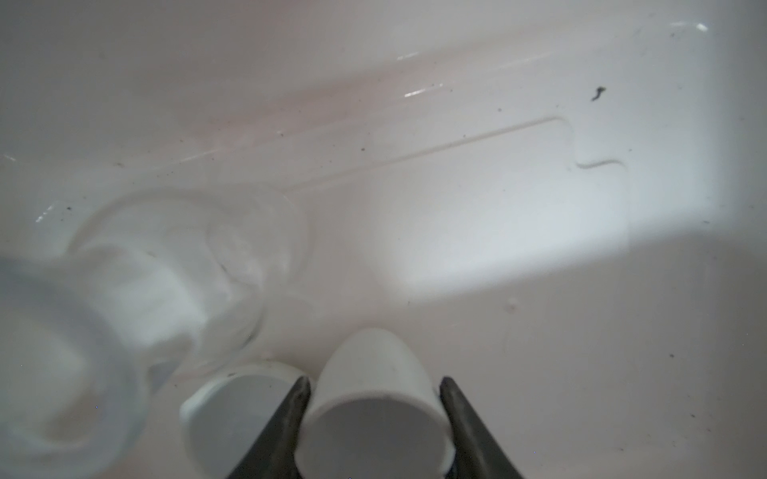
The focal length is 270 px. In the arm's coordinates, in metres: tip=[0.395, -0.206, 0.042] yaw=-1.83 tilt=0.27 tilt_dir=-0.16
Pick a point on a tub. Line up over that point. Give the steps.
Tub: pixel (497, 208)
Spot straight below the gripper: (373, 344)
Error right in the picture ≈ 0.051 m
Error up in the picture ≈ 0.058 m
Picture right, in the arm's axes = (cos(yaw), sin(yaw)) = (cos(-1.83), sin(-1.83)) = (-0.256, -0.967)
Picture up, in the arm's axes = (-sin(yaw), cos(yaw)) = (0.967, -0.256)
Move = error right * picture right + error up * picture up = 0.051 * (-0.256, -0.967) + 0.058 * (0.967, -0.256) = (0.043, -0.064) m
Goal = tip + move = (0.395, -0.206) + (0.043, -0.064) = (0.438, -0.270) m
Distance to move = sqrt(0.043^2 + (-0.064)^2) = 0.077 m
Lined up before moving (within 0.02 m)? 0.077 >= 0.02, so no
